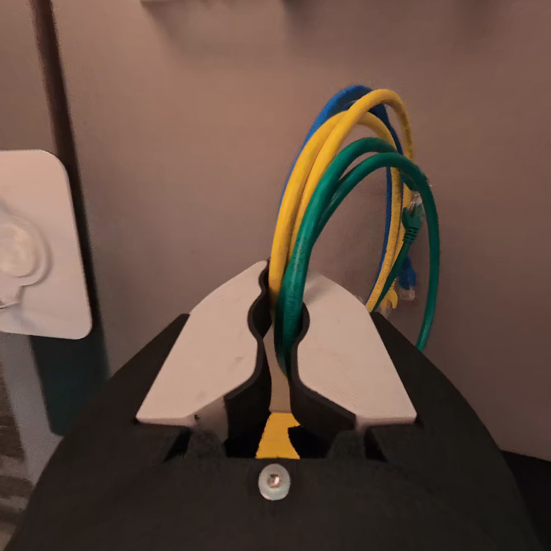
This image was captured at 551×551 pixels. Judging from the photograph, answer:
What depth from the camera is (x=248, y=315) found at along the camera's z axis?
9.4 cm

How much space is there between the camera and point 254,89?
269 mm

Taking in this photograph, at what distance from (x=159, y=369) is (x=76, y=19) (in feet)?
1.255

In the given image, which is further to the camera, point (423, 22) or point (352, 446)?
point (423, 22)

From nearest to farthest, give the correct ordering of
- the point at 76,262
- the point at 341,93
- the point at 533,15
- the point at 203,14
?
the point at 341,93
the point at 533,15
the point at 203,14
the point at 76,262

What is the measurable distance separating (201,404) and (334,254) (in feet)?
0.783

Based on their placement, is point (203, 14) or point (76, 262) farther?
point (76, 262)

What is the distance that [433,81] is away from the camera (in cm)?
23.8

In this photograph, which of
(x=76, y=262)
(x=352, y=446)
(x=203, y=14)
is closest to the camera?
(x=352, y=446)

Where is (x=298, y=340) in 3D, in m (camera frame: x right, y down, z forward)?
(0.007, 0.020, 0.084)

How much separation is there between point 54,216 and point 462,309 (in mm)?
456

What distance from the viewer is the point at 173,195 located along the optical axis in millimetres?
308

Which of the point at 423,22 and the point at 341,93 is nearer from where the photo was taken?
the point at 341,93

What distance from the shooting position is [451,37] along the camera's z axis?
0.753 ft

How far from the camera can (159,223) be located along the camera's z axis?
31.9 cm

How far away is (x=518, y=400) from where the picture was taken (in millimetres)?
277

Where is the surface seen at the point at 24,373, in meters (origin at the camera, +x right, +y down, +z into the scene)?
(-0.359, 0.142, 0.413)

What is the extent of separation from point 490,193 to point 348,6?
19.8cm

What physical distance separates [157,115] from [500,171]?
1.062 feet

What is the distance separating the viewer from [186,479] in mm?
49

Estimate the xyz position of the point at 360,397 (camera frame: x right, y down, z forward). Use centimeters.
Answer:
(2.1, 3.0, 6.7)

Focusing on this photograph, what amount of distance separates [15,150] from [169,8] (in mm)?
230

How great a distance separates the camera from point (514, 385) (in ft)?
0.902
